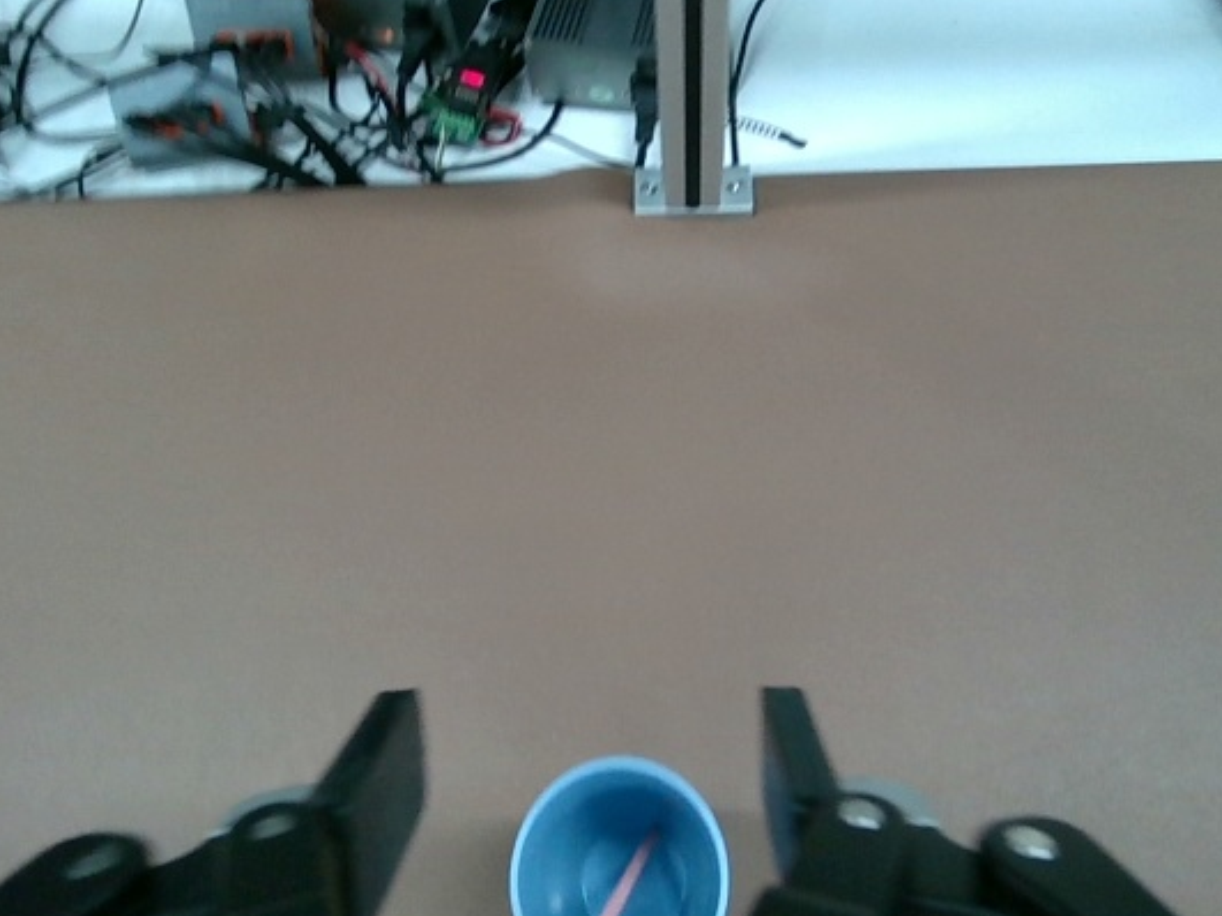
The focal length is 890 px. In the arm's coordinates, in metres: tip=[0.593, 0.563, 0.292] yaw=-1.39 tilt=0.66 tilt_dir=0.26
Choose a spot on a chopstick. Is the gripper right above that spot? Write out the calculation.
Chopstick: pixel (624, 894)
Going straight down, the gripper lands at: (660, 838)
Gap right in the picture ≈ -0.015 m
Gap up in the picture ≈ -0.021 m
Picture right, in the arm's axes = (cos(yaw), sin(yaw)) = (cos(-1.39), sin(-1.39)) = (0.180, -0.984)
Picture up, in the arm's axes = (-sin(yaw), cos(yaw)) = (0.984, 0.180)
Move = gap right × picture right + gap up × picture up = -0.015 × (0.180, -0.984) + (-0.021) × (0.984, 0.180) = (-0.023, 0.011) m
Target = tip + move = (0.593, 0.563) + (-0.023, 0.011) = (0.570, 0.574) m
Length of the move = √((-0.023)² + 0.011²) = 0.025 m
Lined up (within 0.02 m)? 0.025 ≥ 0.02, so no
